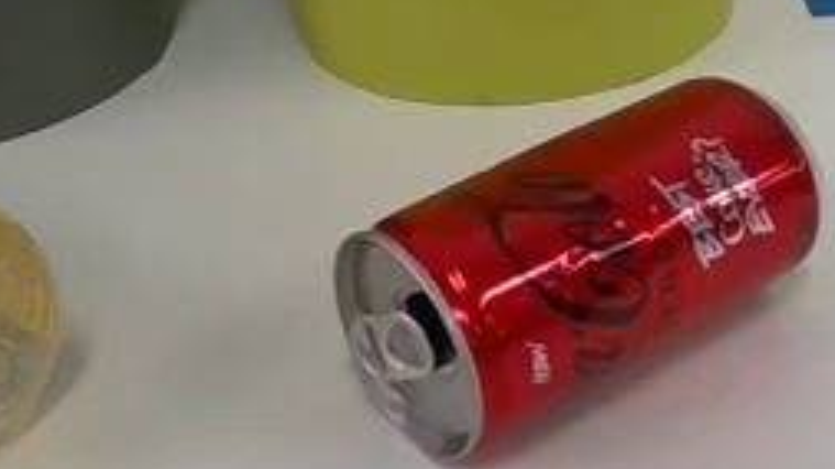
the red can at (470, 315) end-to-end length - 11.1 cm.
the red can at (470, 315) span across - 5.0 cm.
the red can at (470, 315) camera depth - 25.3 cm.
